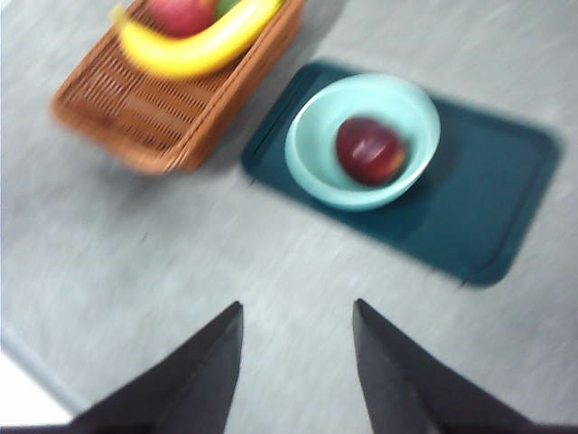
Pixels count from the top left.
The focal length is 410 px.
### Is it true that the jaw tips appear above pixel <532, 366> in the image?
Yes

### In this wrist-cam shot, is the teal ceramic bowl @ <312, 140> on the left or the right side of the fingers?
Right

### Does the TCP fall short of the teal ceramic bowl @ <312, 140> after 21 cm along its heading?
Yes

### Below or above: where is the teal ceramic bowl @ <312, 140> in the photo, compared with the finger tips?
Above

